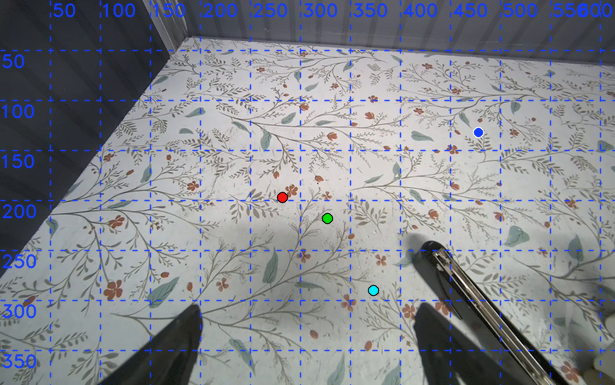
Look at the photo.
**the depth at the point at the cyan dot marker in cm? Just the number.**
21.8

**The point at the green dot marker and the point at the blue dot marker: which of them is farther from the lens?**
point at the blue dot marker

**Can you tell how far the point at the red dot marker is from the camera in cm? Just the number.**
27.1

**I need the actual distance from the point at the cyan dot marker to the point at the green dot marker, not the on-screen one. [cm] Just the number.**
8.6

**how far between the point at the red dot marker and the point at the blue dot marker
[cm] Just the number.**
30.8

